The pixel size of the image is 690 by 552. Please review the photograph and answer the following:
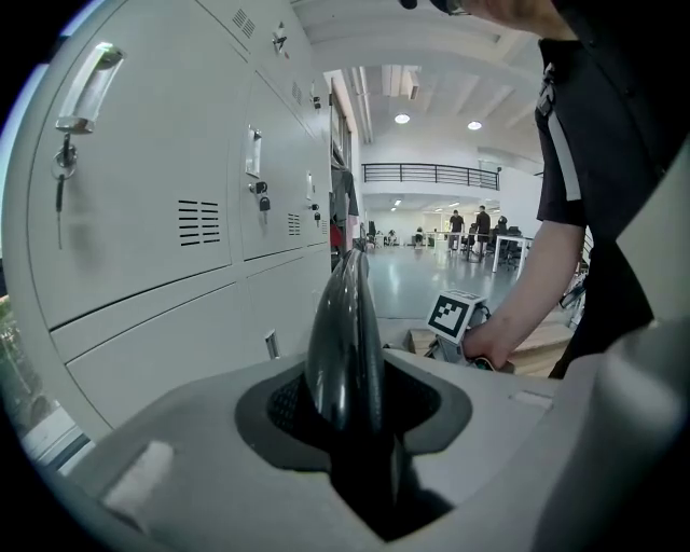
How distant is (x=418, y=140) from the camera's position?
5376mm

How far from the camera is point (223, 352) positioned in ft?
0.692

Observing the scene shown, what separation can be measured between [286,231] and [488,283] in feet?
9.973

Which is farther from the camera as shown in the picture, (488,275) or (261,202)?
(488,275)

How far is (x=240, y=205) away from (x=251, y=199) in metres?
0.033

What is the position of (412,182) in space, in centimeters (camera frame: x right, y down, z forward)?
(265.6, -366.6, 600.4)

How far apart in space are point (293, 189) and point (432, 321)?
47.0 cm

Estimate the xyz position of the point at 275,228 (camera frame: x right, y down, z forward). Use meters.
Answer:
(-0.170, -0.102, 0.359)

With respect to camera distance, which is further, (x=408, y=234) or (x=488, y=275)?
(x=408, y=234)

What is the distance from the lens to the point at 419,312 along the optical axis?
1522mm

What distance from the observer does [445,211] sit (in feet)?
19.865

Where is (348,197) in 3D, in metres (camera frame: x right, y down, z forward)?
(0.009, -0.788, 1.656)

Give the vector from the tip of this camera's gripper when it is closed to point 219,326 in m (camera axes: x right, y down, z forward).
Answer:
(-0.208, 0.032, 0.099)

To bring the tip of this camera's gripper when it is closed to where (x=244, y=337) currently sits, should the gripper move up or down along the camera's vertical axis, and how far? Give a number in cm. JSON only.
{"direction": "down", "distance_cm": 7.0}

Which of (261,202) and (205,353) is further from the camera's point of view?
(261,202)

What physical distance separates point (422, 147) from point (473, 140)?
2448mm

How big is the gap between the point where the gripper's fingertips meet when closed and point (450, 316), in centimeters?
17.5

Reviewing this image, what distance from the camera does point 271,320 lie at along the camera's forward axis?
0.348m

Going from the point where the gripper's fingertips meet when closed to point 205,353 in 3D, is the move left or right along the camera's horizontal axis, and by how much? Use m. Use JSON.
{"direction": "left", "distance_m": 0.214}

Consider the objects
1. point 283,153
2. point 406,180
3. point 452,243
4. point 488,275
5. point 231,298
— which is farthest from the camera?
point 406,180

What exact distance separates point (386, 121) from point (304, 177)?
7.780 m

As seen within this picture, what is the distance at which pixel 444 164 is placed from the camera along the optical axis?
5491 mm

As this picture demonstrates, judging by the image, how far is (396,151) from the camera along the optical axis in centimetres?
572.8

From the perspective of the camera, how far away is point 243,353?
25.4 cm

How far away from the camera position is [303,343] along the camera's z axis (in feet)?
1.698

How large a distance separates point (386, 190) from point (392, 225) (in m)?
1.523

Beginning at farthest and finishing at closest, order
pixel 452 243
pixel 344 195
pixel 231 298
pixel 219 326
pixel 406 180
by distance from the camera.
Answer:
pixel 406 180, pixel 452 243, pixel 344 195, pixel 231 298, pixel 219 326
